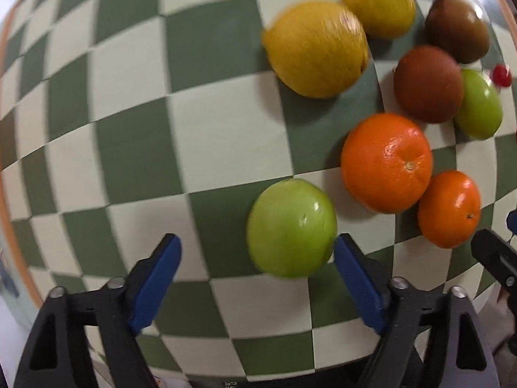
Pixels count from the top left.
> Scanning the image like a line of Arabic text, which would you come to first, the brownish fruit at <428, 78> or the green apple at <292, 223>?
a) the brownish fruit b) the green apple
a) the brownish fruit
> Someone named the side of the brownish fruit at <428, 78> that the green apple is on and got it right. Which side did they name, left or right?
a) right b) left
b) left
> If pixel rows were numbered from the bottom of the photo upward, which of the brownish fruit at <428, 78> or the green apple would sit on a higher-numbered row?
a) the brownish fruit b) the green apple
a) the brownish fruit
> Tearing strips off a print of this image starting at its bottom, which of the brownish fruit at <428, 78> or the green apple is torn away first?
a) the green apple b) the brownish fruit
a) the green apple
